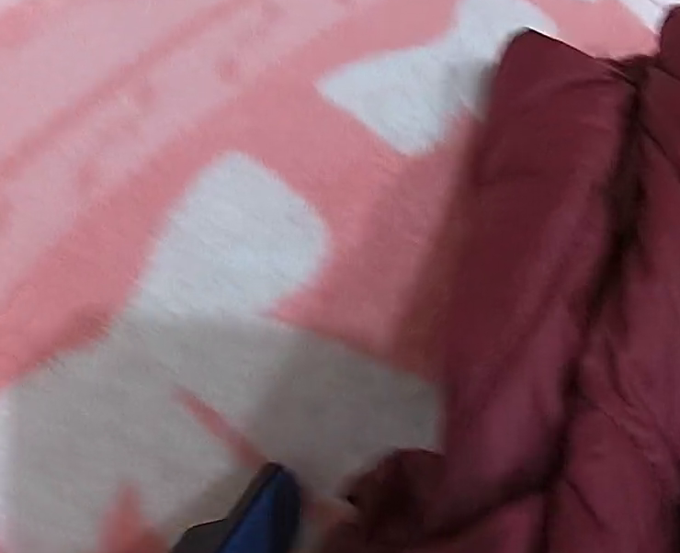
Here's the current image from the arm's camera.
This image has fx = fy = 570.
- the spot at (430, 122) behind the spot at (300, 253) (depth): 28 mm.
- the spot at (537, 287) z-depth: 118 mm.
- the spot at (592, 291) vs the spot at (674, 499) closest: The spot at (674, 499).
- distance between the spot at (430, 122) and the spot at (123, 262): 103 mm.
- the spot at (478, 162) distance to camera: 171 mm.
- depth to the spot at (123, 262): 145 mm.
- Euclidean the spot at (478, 162)–the spot at (592, 291): 67 mm.
